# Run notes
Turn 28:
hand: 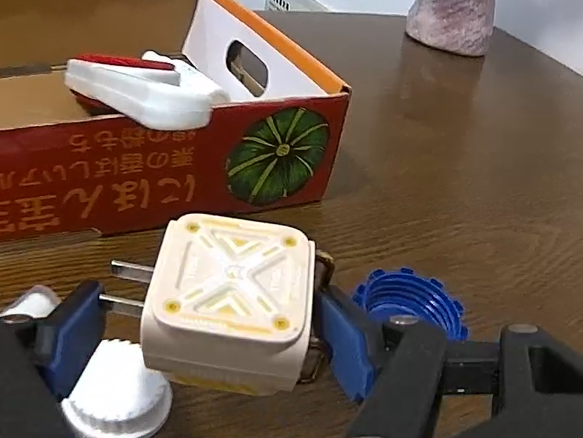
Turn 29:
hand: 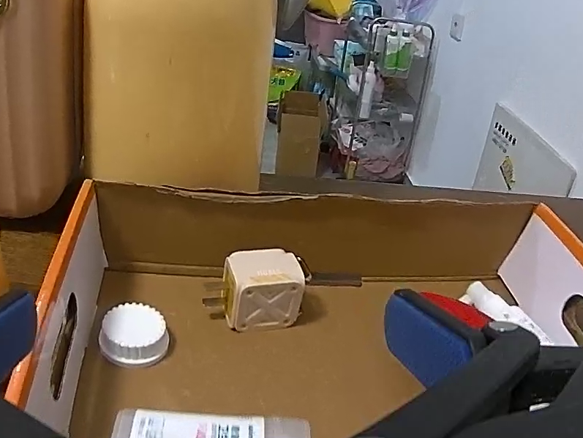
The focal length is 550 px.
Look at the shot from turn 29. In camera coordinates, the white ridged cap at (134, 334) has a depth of 293 millimeters.
